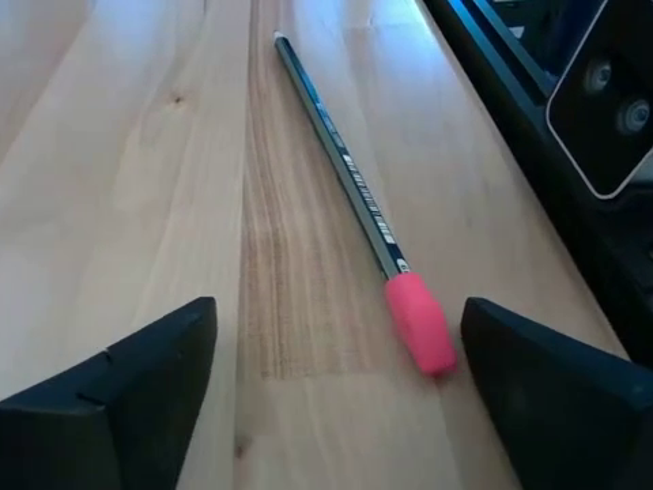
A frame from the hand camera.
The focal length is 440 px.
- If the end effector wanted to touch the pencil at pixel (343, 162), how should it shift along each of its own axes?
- 5 mm right, 32 mm up and 52 mm forward
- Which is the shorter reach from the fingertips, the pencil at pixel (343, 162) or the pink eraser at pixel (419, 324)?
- The pink eraser
